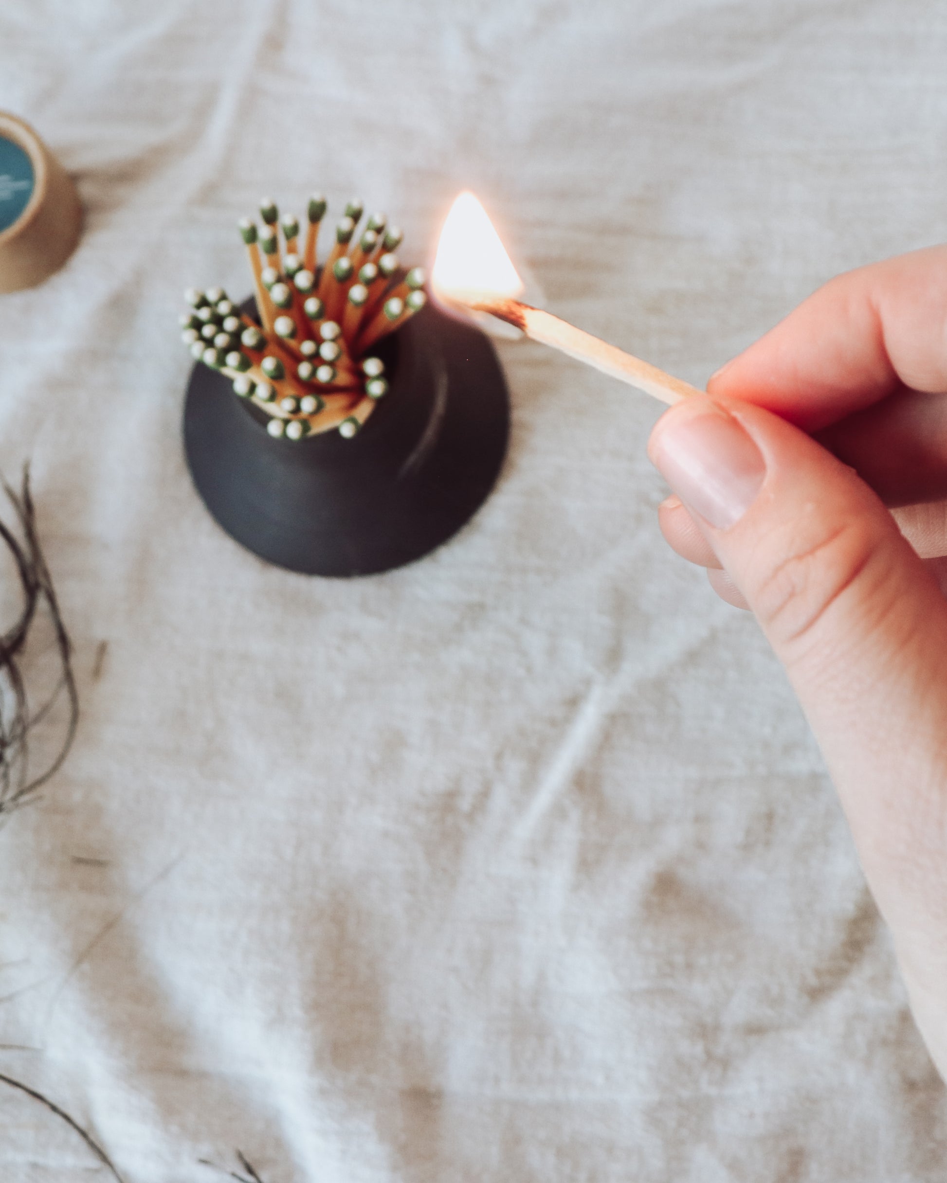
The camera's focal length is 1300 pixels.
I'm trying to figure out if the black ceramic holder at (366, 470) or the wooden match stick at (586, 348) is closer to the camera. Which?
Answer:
the wooden match stick
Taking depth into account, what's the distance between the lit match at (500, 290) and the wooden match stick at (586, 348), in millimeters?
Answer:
around 23mm
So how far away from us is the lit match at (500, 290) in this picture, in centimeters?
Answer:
around 19.2cm
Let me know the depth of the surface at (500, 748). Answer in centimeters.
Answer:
around 25.5cm
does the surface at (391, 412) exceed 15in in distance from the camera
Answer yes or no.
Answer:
no
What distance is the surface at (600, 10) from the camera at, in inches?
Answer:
around 10.9in
